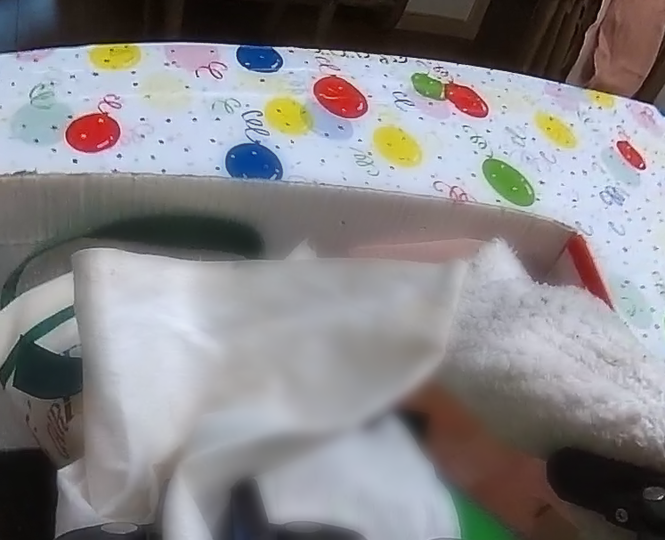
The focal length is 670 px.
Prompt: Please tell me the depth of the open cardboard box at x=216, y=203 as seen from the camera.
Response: 257mm

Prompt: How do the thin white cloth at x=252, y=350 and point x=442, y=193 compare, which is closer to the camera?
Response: the thin white cloth at x=252, y=350

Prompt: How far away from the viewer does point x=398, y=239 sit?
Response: 288mm

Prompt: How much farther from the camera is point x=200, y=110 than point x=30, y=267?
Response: 201mm

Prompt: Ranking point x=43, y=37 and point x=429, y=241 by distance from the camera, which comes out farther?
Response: point x=43, y=37

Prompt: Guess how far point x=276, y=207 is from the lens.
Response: 266mm

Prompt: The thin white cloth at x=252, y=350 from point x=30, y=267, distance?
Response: 147mm

